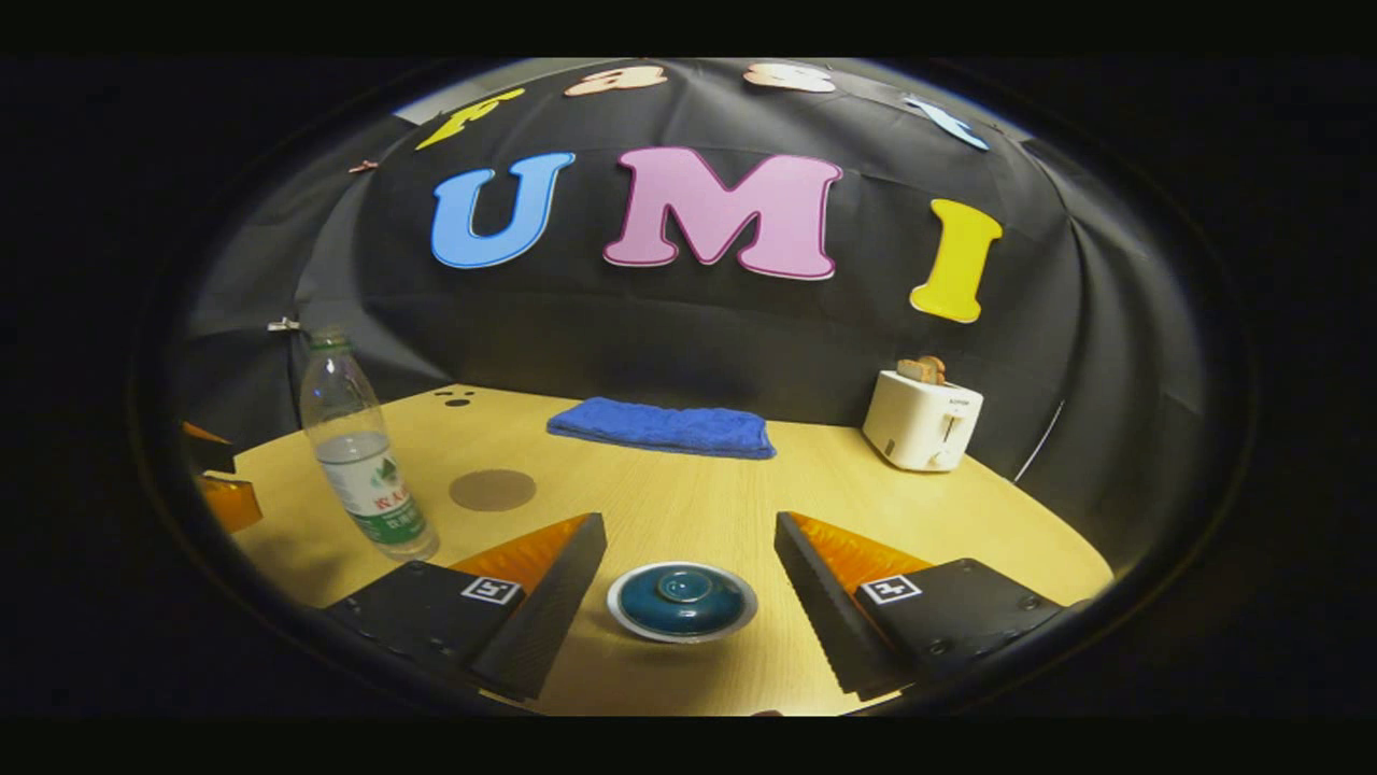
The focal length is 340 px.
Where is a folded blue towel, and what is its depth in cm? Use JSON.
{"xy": [661, 427], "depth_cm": 54.6}
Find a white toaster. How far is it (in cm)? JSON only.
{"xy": [922, 420], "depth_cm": 43.1}
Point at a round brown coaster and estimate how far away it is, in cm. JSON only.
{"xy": [492, 490], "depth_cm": 33.7}
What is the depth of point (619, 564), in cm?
25.2
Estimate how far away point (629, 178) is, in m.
0.50
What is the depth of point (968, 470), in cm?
44.5
